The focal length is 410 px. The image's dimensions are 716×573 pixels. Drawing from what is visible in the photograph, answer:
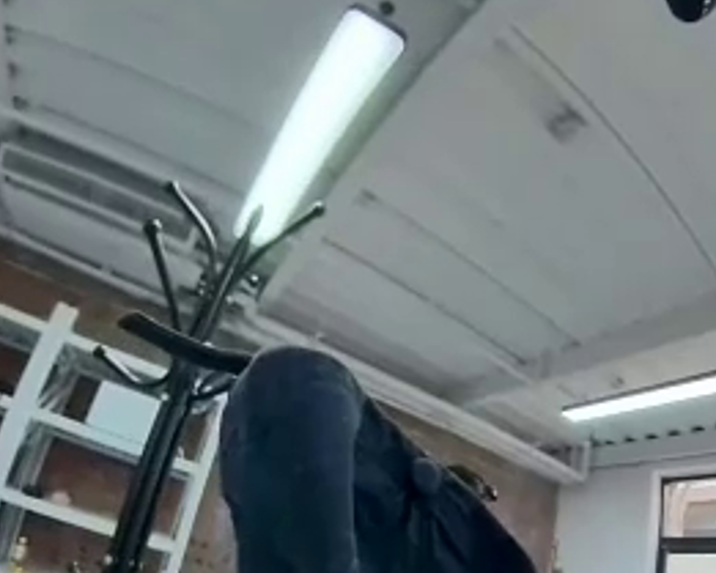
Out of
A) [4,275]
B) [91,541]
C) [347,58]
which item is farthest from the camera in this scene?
[4,275]

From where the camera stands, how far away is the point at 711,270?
1.835 meters

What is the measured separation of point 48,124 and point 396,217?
1.864 metres

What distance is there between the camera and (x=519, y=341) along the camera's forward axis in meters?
2.847

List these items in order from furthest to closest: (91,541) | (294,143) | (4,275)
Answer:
(4,275) → (91,541) → (294,143)

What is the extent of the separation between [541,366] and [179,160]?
2694 mm

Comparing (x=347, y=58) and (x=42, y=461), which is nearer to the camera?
(x=347, y=58)

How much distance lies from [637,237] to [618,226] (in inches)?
4.78

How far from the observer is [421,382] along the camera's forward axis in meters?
3.781

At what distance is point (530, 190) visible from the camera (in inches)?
75.51

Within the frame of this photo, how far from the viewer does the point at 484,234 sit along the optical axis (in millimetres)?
2214

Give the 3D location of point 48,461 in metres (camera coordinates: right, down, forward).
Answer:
(-1.885, 0.910, 1.996)

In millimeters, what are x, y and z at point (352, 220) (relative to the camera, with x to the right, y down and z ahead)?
(-30, -366, 2396)

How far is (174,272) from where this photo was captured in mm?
2588

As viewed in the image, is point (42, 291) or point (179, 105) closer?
point (179, 105)

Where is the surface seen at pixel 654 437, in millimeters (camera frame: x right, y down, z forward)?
(2942, 1282, 3377)

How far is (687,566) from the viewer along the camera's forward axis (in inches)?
103.75

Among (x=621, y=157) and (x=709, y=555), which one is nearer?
(x=621, y=157)

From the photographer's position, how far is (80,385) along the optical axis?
2.313m

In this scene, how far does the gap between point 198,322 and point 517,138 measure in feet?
5.196

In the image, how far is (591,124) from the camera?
158.2cm

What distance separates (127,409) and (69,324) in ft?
1.774

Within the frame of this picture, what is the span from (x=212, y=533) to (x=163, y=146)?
7.708ft
